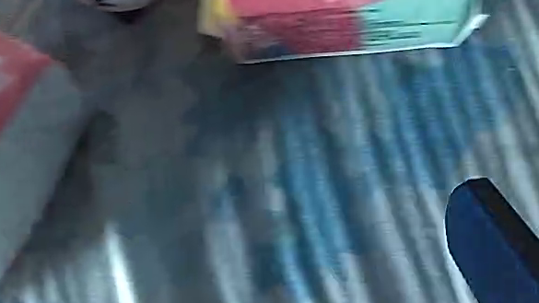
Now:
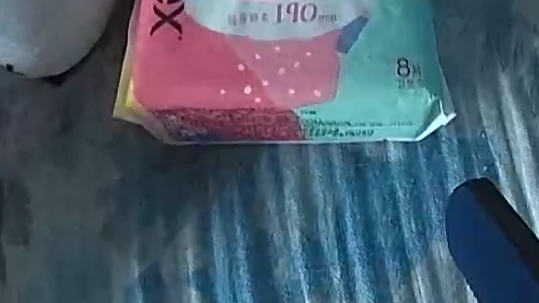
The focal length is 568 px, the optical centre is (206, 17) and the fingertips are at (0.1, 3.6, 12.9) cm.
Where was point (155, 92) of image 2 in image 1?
[243, 0]
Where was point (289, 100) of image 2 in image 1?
out of view
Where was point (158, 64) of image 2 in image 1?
out of view
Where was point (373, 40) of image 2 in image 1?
out of view
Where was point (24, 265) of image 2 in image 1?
[115, 186]
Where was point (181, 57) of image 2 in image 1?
out of view
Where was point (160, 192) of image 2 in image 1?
[236, 107]
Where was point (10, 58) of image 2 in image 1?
out of view
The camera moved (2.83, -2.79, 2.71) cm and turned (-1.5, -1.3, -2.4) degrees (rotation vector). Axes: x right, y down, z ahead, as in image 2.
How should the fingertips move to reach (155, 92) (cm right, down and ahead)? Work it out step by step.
Same point in image 1: (243, 0)
Lens distortion: small
Corrected for the turn = (243, 0) rotated by (1.5, 1.3, 2.4) degrees = (257, -13)
Disparity in y = -13 - 92 = -105 px
Pixels from centre = -13 - 17 = -30 px
Depth = (focal length * move down - pixels from centre * move ahead) / disparity = (568 * (-2.79) - (-30) * 2.71) / (-105) = (-1584.72 - (-81.3)) / (-105) = -1503.42 / (-105) = 14.3 cm
Right of the camera = (x - centre x) * depth / focal length = (155 - 206) * 14.3 / 568 = -1.3 cm
Down from the camera = (y - centre y) * depth / focal length = (92 - 17) * 14.3 / 568 = 1.9 cm
Offset = (right, down, depth) - fingertips = (-1.3, 1.9, 14.3) - (0.1, 3.6, 12.9) = (-1.4, -1.7, 1.4) cm
Between the fingers? no
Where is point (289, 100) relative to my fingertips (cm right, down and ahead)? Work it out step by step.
Same point in image 1: out of view, so can't triangulate
Depth by eye ~ 13.4 cm
Right of the camera = (x - centre x) * depth / focal length = (289 - 206) * 13.4 / 568 = 2.0 cm
Down from the camera = (y - centre y) * depth / focal length = (100 - 17) * 13.4 / 568 = 2.0 cm
Offset = (right, down, depth) - fingertips = (2.0, 2.0, 13.4) - (0.1, 3.6, 12.9) = (1.9, -1.6, 0.5) cm
Between the fingers? maybe
